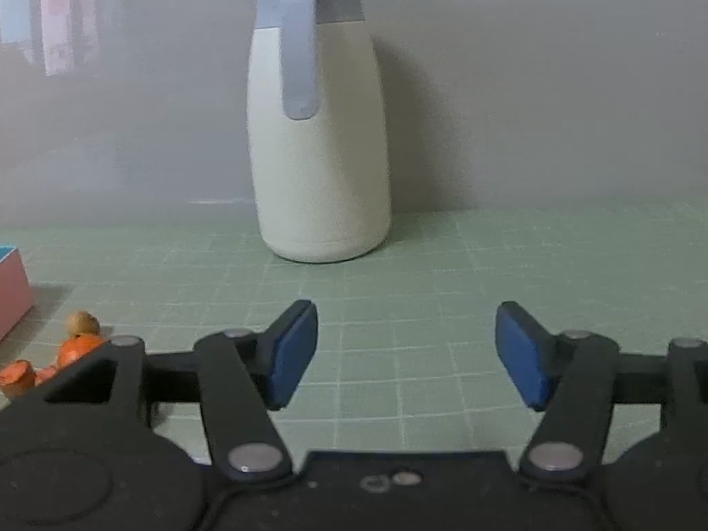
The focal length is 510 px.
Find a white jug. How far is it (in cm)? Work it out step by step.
Location: (321, 137)
Edges: (246, 115), (383, 101)
Size in the image = sqrt((383 - 246)^2 + (115 - 101)^2) = 138 px
Physical size: about 12.6 cm
Distance from the camera = focal length * physical size / size in the image = 510 * 12.6 / 138 = 46.6 cm
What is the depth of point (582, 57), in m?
0.548
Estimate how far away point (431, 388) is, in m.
0.302
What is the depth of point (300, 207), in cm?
44.8
